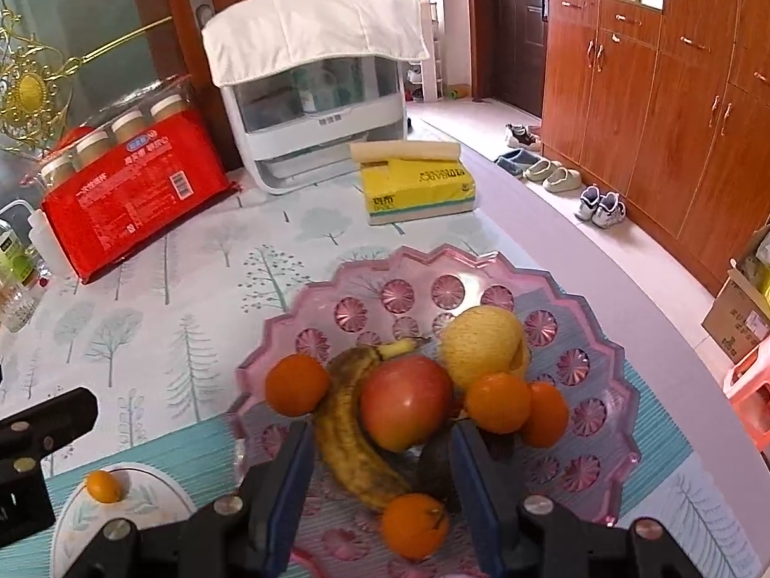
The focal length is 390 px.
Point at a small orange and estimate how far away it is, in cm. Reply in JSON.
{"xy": [415, 525], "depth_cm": 19.5}
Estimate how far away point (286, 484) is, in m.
0.087
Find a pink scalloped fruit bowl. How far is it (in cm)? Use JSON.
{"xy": [602, 420], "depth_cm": 22.7}
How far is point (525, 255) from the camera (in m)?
0.412
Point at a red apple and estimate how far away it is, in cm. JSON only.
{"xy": [406, 401], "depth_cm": 24.6}
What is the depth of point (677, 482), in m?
0.230
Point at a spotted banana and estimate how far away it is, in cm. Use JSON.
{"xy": [349, 433], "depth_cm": 25.1}
